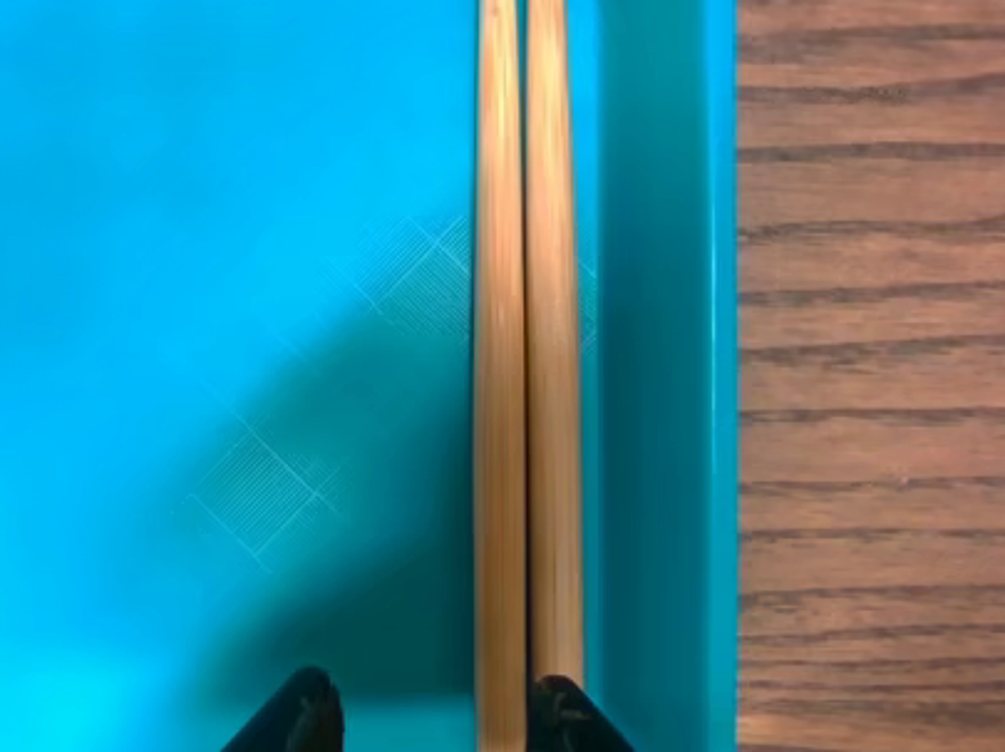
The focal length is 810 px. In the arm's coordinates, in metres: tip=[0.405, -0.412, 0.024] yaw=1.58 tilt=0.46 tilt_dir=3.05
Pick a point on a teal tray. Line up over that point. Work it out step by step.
Teal tray: at (13, 351)
Where the gripper would land: (422, 660)
Gap right in the picture ≈ -0.059 m
Gap up in the picture ≈ 0.045 m
Picture right, in the arm's axes = (cos(yaw), sin(yaw)) = (cos(1.58), sin(1.58)) = (-0.009, 1.000)
Picture up, in the arm's axes = (-sin(yaw), cos(yaw)) = (-1.000, -0.009)
Move = gap right * picture right + gap up * picture up = -0.059 * (-0.009, 1.000) + 0.045 * (-1.000, -0.009) = (-0.044, -0.059) m
Target = tip + move = (0.405, -0.412) + (-0.044, -0.059) = (0.361, -0.471) m
Distance to move = sqrt((-0.044)^2 + (-0.059)^2) = 0.074 m
Lined up to begin with (within 0.02 m)? 0.074 >= 0.02, so no
